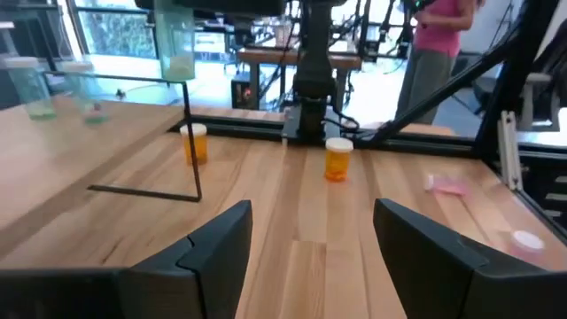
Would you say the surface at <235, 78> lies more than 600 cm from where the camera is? no
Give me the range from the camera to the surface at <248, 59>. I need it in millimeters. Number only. 1818
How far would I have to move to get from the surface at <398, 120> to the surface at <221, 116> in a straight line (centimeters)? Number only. 44.2
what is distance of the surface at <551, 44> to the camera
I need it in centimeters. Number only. 195.1
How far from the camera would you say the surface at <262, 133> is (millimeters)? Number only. 637
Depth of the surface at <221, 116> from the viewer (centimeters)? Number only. 76.5
